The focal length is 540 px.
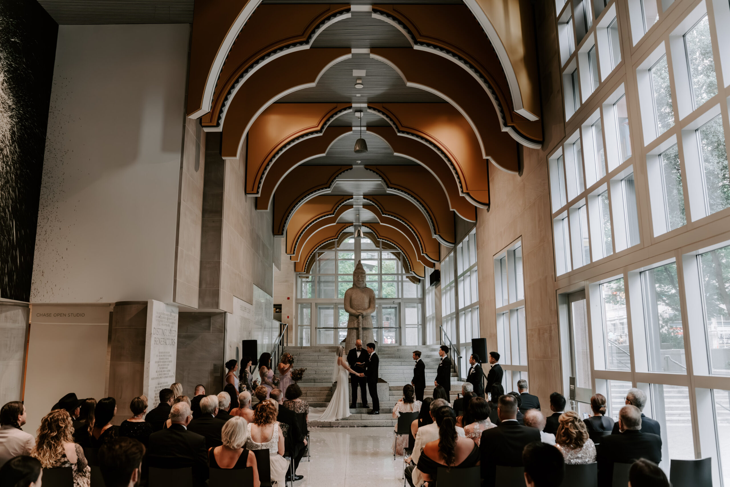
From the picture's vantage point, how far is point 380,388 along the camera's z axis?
12.0 m

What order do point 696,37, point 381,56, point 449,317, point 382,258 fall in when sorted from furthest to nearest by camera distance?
point 382,258
point 449,317
point 381,56
point 696,37

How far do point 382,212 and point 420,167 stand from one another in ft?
10.9

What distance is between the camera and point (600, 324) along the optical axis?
21.8ft

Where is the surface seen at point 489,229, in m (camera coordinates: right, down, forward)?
(2.73, -0.31, 11.95)

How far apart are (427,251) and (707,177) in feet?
50.6

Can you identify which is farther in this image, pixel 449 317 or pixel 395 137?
pixel 449 317

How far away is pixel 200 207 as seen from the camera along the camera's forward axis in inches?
377

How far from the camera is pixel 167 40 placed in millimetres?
8570

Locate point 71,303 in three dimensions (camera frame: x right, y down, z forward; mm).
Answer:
(-4225, 867, 7836)

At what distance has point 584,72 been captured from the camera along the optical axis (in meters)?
6.99

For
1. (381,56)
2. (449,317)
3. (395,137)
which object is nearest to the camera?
(381,56)

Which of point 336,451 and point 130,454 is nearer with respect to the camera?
point 130,454

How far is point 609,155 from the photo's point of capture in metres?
6.23

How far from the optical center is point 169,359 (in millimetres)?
8281

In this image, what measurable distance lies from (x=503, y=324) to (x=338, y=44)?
6622 millimetres

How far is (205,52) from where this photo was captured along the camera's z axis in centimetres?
788

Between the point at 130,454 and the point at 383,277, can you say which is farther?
the point at 383,277

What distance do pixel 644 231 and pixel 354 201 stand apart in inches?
597

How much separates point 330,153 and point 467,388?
33.2 feet

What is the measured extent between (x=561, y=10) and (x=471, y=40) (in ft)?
4.79

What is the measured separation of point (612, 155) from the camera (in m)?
6.23

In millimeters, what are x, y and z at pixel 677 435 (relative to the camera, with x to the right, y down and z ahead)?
(2926, 1798, 5090)
